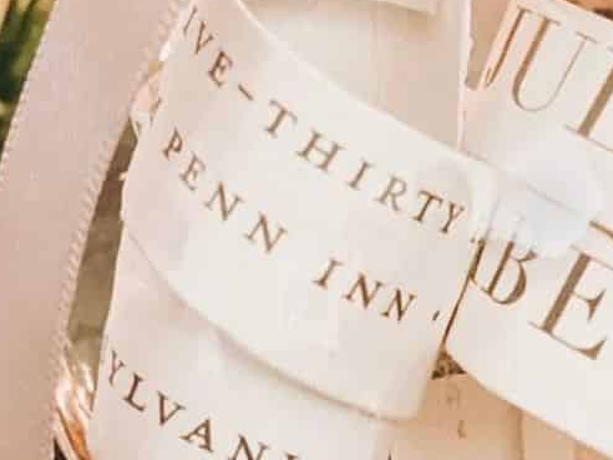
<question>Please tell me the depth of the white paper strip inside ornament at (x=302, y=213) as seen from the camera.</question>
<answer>It's 18.2 cm away.</answer>
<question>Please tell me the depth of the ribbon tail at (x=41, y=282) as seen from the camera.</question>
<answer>It's 18.5 cm away.</answer>
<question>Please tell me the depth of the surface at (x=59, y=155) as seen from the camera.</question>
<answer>It's 18.3 cm away.</answer>
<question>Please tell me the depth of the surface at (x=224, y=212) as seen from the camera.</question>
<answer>It's 18.3 cm away.</answer>
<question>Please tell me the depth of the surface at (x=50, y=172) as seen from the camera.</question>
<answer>It's 18.3 cm away.</answer>
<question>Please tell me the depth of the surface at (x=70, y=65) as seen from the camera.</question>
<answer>It's 18.2 cm away.</answer>
